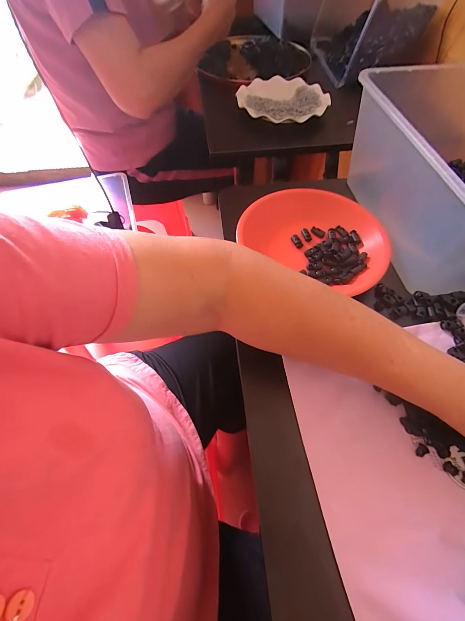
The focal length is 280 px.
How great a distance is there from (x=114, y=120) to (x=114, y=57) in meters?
0.167

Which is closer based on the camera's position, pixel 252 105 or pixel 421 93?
pixel 421 93

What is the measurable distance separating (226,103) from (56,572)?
732mm

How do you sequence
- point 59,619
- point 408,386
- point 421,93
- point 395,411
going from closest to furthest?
point 59,619 → point 408,386 → point 395,411 → point 421,93

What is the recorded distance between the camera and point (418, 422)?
0.896 ft

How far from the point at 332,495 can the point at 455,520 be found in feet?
0.330

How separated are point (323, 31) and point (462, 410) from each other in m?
1.039

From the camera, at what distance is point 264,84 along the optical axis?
62.6cm

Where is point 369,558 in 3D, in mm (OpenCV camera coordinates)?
(110, 198, 226)

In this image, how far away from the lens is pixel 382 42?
0.632 metres

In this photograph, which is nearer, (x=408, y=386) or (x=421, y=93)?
(x=408, y=386)

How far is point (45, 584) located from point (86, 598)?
0.085 feet

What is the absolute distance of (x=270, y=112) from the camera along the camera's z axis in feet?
1.801

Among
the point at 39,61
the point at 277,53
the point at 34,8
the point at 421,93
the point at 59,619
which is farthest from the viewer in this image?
the point at 277,53

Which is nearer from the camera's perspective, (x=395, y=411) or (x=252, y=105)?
(x=395, y=411)

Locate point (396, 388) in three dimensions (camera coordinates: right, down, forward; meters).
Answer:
(0.137, 0.065, 0.236)

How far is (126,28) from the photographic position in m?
0.452

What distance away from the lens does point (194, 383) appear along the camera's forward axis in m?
0.490

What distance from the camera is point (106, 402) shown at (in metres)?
0.203

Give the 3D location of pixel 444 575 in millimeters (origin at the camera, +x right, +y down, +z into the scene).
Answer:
(162, 203, 217)

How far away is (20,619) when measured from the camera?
13.7 centimetres

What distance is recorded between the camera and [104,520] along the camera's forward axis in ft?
0.586

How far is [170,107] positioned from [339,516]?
3.200ft
